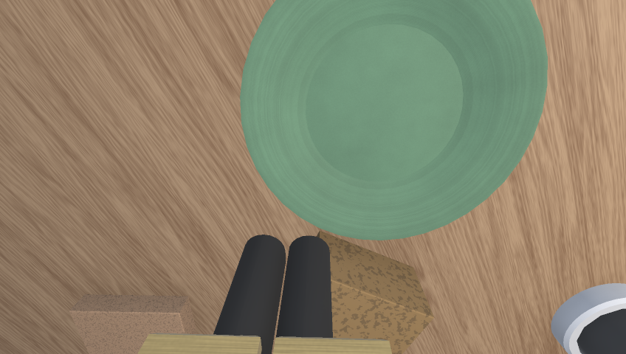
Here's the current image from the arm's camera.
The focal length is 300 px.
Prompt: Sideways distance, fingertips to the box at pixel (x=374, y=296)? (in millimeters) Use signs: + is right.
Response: +51

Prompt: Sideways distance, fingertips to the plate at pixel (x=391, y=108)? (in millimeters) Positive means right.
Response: +61

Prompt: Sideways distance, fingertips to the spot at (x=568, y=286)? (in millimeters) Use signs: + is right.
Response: +247

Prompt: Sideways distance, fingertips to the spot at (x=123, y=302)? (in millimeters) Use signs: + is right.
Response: -180

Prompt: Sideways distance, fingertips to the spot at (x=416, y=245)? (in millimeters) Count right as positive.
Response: +98

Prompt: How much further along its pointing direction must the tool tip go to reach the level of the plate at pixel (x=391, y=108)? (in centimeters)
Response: 13.8

